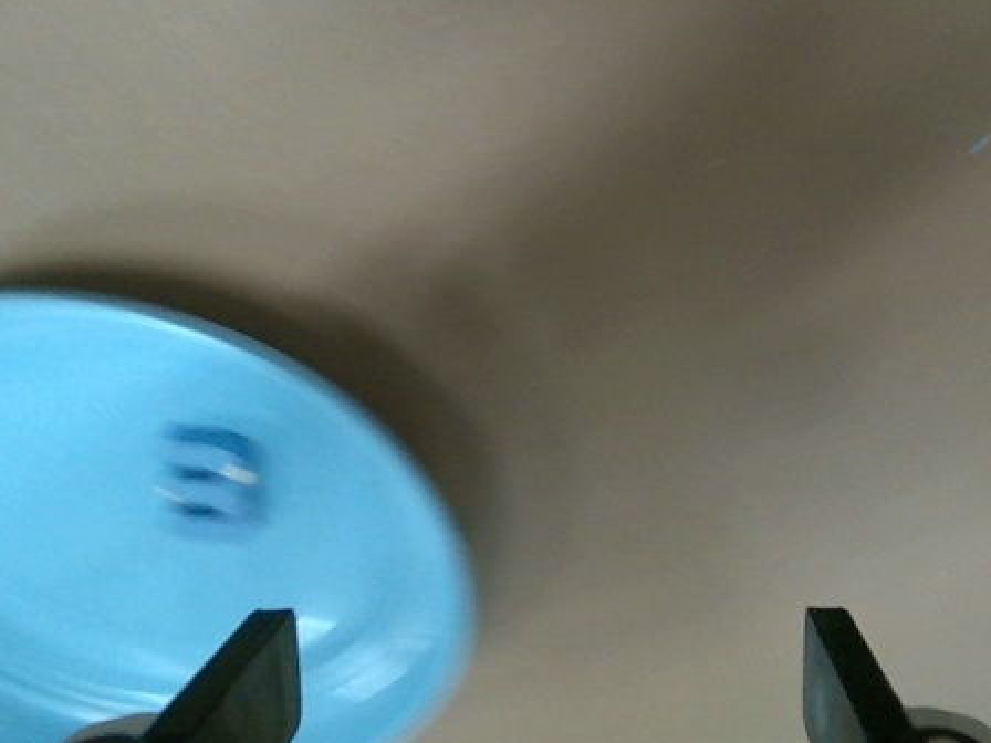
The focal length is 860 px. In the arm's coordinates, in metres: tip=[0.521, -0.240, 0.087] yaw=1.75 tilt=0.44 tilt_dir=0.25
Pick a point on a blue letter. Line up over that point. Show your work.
Blue letter: pixel (211, 472)
Going straight down, the gripper lands at: (559, 360)
Error right in the image ≈ -0.101 m
Error up in the image ≈ -0.026 m
Image right, in the arm's axes = (cos(yaw), sin(yaw)) = (cos(1.75), sin(1.75)) = (-0.178, 0.984)
Image up, in the arm's axes = (-sin(yaw), cos(yaw)) = (-0.984, -0.178)
Move = error right × image right + error up × image up = -0.101 × (-0.178, 0.984) + (-0.026) × (-0.984, -0.178) = (0.044, -0.095) m
Goal = tip + move = (0.521, -0.240) + (0.044, -0.095) = (0.565, -0.335) m
Length of the move = √(0.044² + (-0.095)²) = 0.105 m
Already lined up (within 0.02 m)? 0.105 ≥ 0.02, so no
